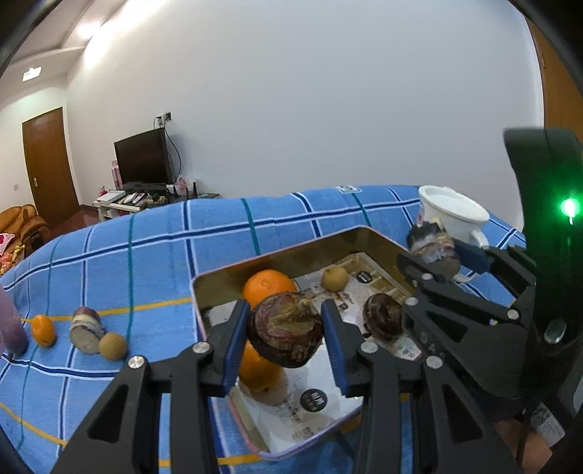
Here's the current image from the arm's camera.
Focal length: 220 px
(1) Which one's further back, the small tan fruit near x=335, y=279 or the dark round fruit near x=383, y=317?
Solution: small tan fruit
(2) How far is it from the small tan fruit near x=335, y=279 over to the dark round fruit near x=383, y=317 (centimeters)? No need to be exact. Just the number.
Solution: 7
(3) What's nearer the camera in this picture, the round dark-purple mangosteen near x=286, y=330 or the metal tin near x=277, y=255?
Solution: round dark-purple mangosteen
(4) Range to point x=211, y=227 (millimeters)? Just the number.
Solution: 254
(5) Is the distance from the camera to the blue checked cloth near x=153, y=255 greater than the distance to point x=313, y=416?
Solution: yes
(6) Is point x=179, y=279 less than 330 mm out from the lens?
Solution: yes
